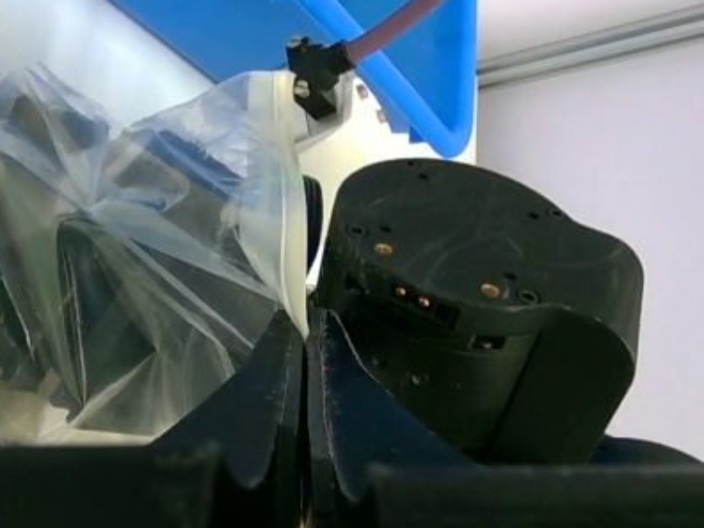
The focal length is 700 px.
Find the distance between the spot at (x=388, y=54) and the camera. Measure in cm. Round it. Around 50 centimeters.
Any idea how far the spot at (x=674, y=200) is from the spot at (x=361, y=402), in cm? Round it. Around 75 centimeters.
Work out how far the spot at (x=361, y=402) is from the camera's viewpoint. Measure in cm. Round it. Around 9 centimeters.
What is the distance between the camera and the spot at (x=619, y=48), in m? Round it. Around 0.83 meters.
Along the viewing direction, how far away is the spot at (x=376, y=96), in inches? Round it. Around 16 inches.
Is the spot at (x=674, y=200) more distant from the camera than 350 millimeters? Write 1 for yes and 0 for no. 1
